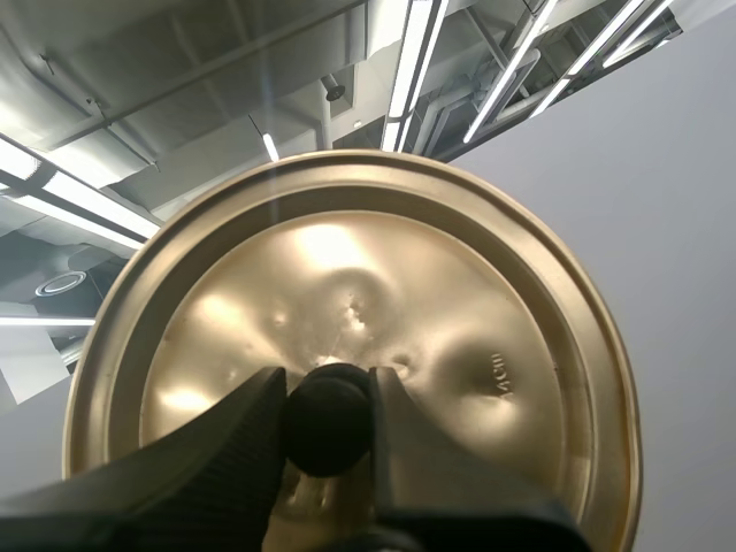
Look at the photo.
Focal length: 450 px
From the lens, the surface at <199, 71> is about 1.9 m away.
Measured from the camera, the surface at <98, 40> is 1.6 m away.
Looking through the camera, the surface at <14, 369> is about 2.1 m away.
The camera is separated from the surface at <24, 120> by 1.7 m.
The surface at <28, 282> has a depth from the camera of 2.4 m.
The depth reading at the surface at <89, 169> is 2.1 m.
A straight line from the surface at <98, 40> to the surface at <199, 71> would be 0.4 m long.
